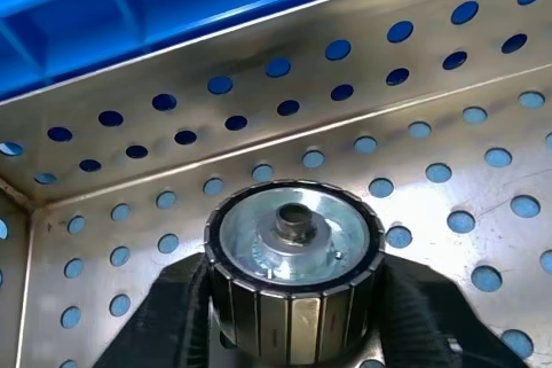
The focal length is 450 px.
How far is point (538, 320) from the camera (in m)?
0.096
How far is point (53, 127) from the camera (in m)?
0.118
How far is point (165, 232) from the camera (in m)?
0.129
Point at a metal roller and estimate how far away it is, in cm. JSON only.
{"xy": [292, 247], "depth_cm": 8.7}
